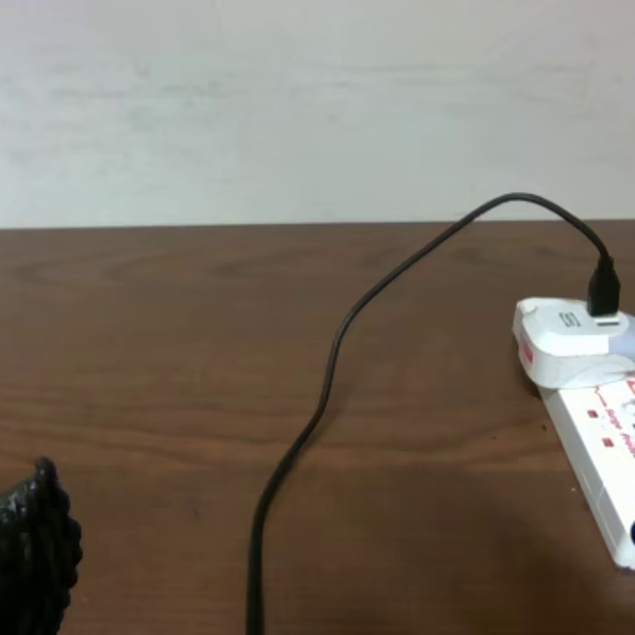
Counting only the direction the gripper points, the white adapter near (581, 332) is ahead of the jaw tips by 223 mm.
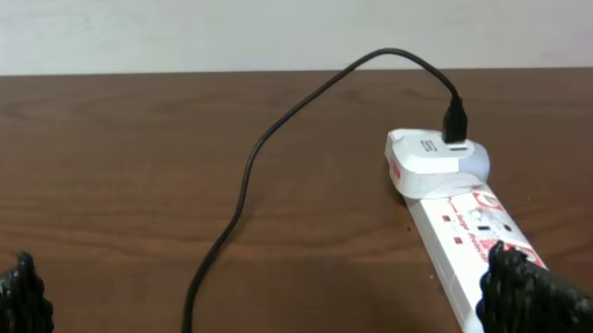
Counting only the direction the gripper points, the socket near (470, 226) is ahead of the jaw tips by 178 mm.
